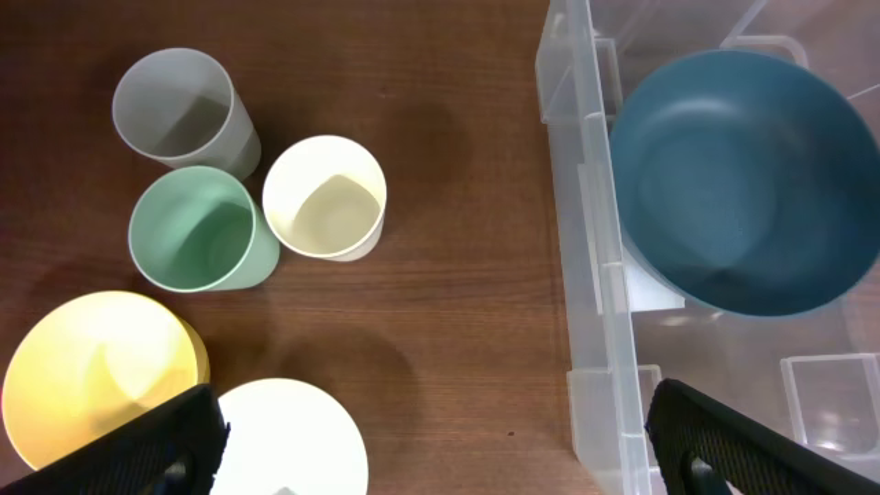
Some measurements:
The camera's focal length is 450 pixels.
Range to the blue bowl at 747,157, in m?
Answer:
Its depth is about 0.379 m.
How far forward must the end effector still travel before its fingertips draw even with the yellow bowl at 112,355, in m?
Answer:
It's 0.188 m.
how much do we shift the wrist sideways to center the fingers on the green cup at 202,242
[m]
Answer:
Best guess: 0.180 m left.
